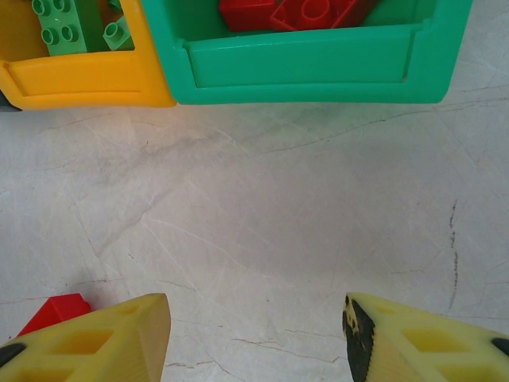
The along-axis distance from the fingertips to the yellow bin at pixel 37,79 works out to 12 centimeters.
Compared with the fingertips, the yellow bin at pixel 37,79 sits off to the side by 13 centimeters to the left.
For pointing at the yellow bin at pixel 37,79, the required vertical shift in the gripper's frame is up.
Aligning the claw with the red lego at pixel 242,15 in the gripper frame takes 1 centimeter to the left and 8 centimeters up.
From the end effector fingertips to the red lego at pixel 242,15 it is 15 centimeters.
